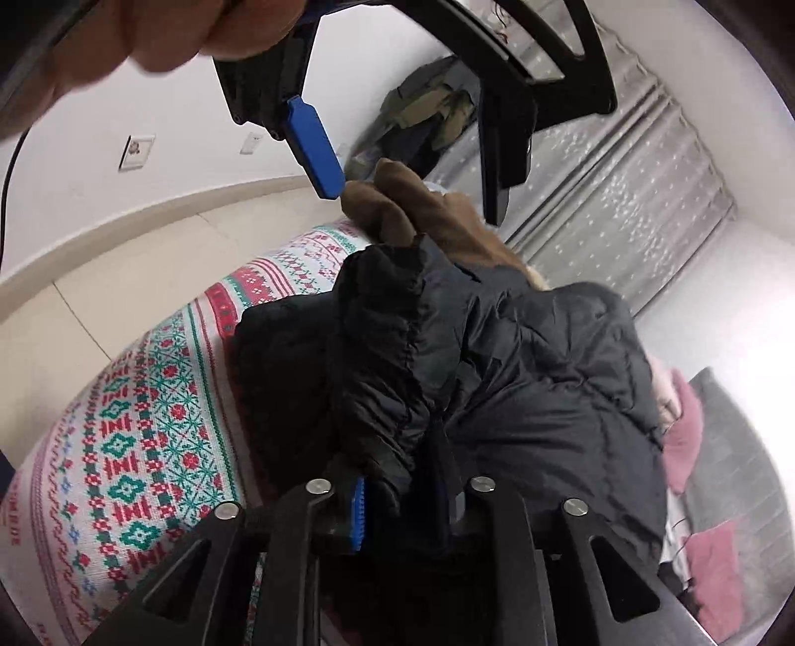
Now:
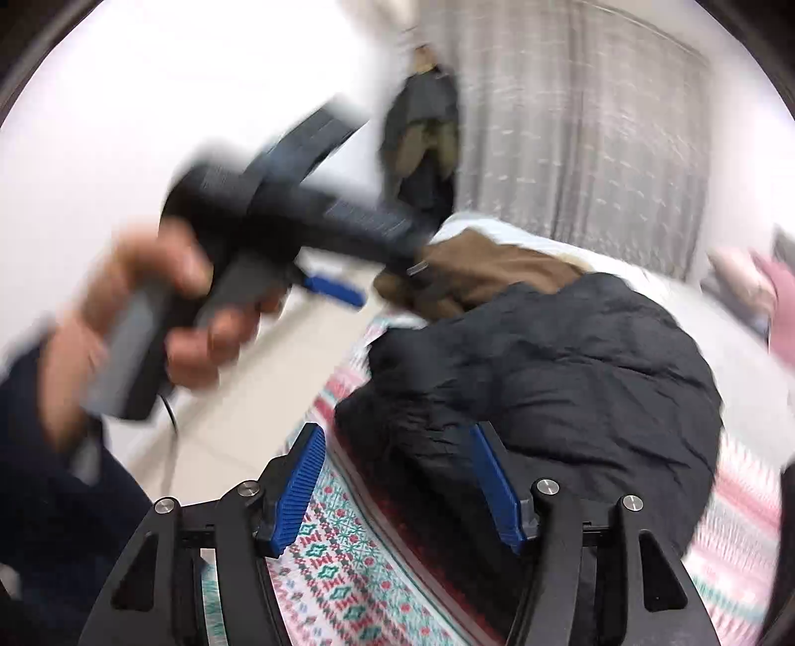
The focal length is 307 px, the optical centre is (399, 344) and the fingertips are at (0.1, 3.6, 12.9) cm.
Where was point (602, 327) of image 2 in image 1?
[613, 355]
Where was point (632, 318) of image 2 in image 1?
[632, 357]
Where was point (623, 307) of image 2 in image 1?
[628, 341]
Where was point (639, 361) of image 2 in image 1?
[637, 410]
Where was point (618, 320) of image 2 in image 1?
[624, 355]
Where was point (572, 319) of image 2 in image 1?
[585, 334]
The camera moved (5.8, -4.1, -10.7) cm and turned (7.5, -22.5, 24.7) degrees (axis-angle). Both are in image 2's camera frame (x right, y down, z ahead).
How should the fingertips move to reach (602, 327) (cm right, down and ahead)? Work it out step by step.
Match in image 1: (613, 355)
Lens distortion: too large to triangulate
Depth by eye: about 22.8 cm
Right of the camera: about 18.0 cm
Down from the camera: about -1.6 cm
Offset = (right, down, depth) - fingertips = (18.0, -1.6, 22.8) - (0.1, 3.6, 12.9) = (17.9, -5.2, 9.9) cm
Is that point where the fingertips would close? no
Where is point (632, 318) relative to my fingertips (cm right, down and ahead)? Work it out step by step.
Match in image 1: (632, 357)
Lens distortion: too large to triangulate
Depth by eye: about 22.9 cm
Right of the camera: about 22.3 cm
Down from the camera: about -2.5 cm
Offset = (right, down, depth) - fingertips = (22.3, -2.5, 22.9) - (0.1, 3.6, 12.9) = (22.2, -6.1, 10.0) cm
Is that point where the fingertips would close? no
